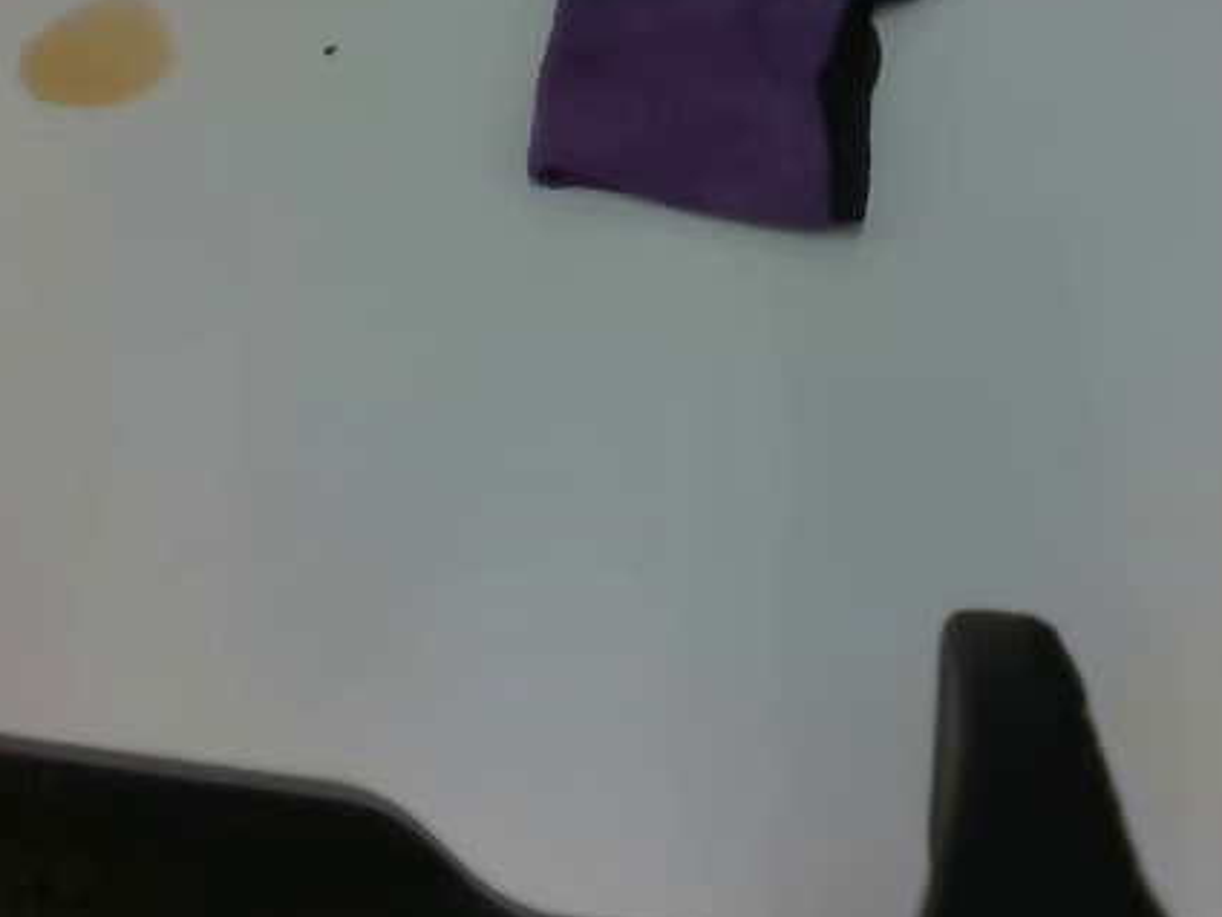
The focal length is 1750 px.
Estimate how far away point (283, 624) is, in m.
0.489
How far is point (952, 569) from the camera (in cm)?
50.2
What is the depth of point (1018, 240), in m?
0.563
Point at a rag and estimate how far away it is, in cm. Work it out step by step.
Pixel: (707, 73)
Opposite edges: (552, 34), (874, 83)
Size in the image = √((874 − 552)² + (83 − 34)²) = 326 px
Real size ≈ 11.0 cm
Distance from the camera = focal length × real size ÷ size in the image = 1750 × 11.0 ÷ 326 = 59.0 cm
